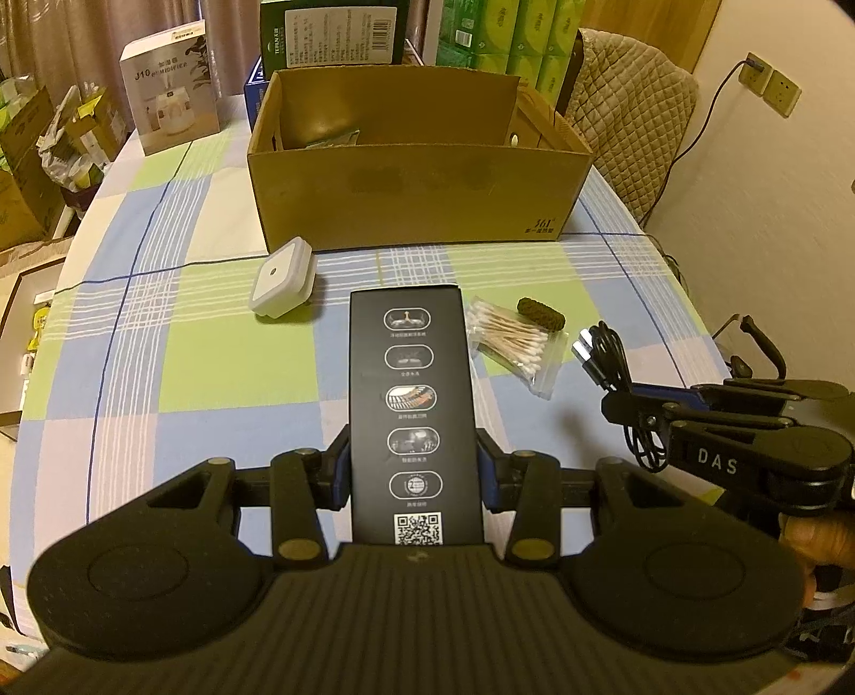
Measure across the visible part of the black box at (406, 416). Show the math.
True size ≈ 3.9 cm
Opposite edges: (350, 419), (473, 413)
Size in pixels = √((473 − 350)² + (419 − 413)²) = 123 px
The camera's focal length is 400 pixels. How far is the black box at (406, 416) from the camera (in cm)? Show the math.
Depth = focal length × true size ÷ size in pixels = 400 × 3.9 ÷ 123 = 12.7 cm
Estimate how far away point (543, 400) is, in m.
0.336
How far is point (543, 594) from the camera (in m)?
0.049
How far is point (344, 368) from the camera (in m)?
0.334
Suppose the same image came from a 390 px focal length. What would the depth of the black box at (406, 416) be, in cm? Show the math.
Depth = focal length × true size ÷ size in pixels = 390 × 3.9 ÷ 123 = 12.4 cm
